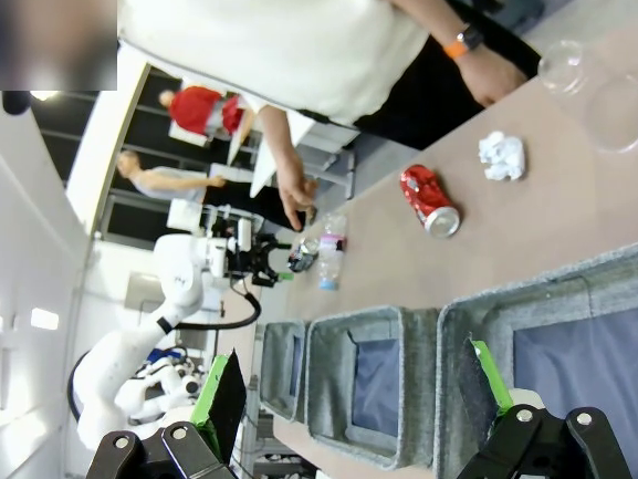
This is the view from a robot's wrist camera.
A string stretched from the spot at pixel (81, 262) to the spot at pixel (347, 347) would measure 17.0 feet.
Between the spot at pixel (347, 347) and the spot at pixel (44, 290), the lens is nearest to the spot at pixel (347, 347).
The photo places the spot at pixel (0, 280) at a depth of 7.6 feet.
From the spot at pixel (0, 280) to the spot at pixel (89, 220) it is 9.6 feet.
